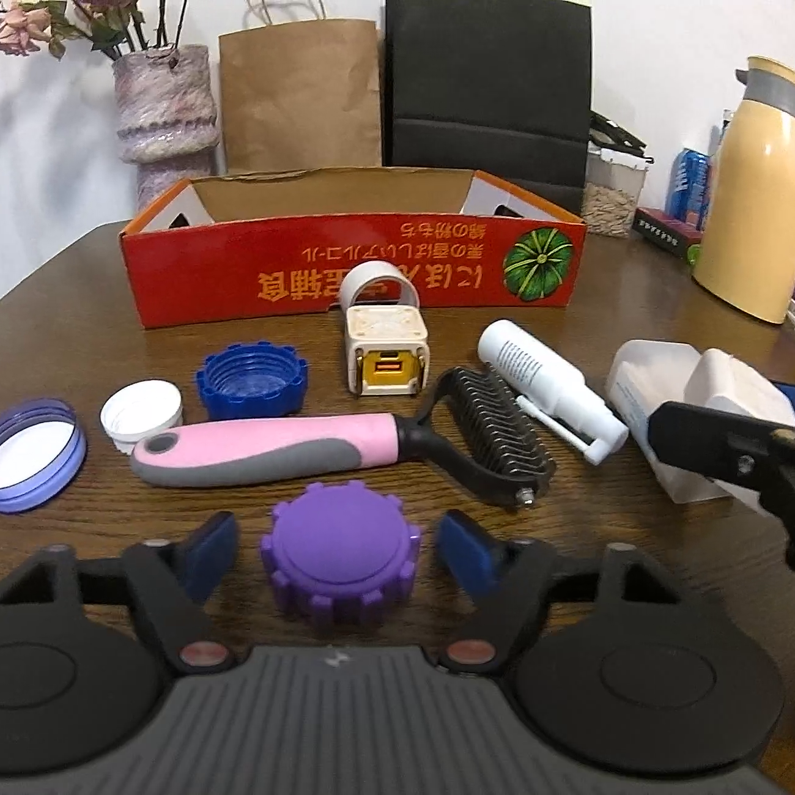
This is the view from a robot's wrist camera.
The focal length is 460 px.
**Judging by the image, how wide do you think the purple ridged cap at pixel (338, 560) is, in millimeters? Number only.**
53

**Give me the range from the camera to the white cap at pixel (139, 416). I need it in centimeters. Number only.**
19.8

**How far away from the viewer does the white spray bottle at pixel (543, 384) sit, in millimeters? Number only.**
209

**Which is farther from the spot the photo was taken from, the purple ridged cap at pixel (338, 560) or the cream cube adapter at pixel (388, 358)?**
cream cube adapter

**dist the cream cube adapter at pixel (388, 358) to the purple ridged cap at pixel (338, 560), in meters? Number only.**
0.114

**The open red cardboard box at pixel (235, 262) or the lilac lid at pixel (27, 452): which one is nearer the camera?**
lilac lid

